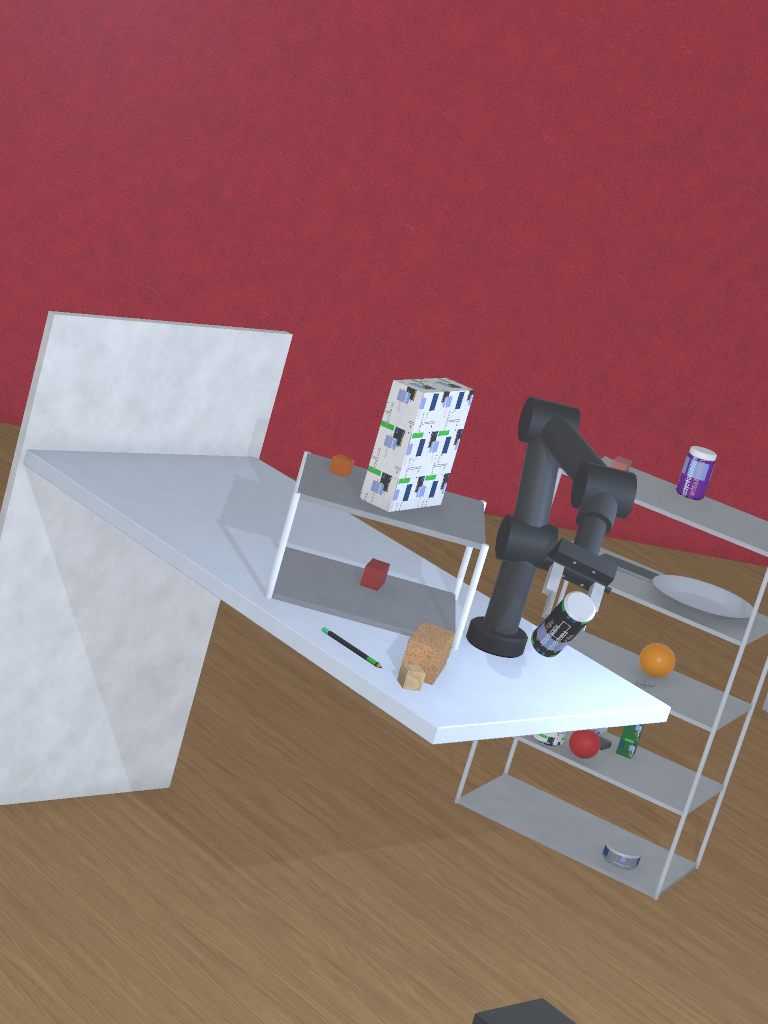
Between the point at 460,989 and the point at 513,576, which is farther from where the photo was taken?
the point at 460,989

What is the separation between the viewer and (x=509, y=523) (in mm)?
3655

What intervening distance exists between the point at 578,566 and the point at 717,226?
4187 millimetres

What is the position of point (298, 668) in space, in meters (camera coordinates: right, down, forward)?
(-0.220, 0.403, 5.589)

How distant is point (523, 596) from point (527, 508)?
0.497 ft

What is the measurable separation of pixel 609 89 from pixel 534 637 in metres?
4.062

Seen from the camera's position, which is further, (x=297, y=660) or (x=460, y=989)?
(x=297, y=660)

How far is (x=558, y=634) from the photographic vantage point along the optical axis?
336.1 centimetres

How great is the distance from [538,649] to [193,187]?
3.762 meters

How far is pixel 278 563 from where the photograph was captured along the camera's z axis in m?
3.631

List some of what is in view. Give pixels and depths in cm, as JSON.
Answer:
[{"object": "box", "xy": [416, 443], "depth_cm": 362.9}]

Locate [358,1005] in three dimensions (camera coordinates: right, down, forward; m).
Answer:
(-0.047, 0.911, 4.009)

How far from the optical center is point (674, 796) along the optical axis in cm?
485.4

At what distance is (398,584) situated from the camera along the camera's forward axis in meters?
3.885

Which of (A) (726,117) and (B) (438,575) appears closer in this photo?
(B) (438,575)

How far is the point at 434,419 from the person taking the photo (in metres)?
3.647

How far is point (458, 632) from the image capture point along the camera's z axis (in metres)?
3.653

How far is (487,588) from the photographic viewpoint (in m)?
6.705
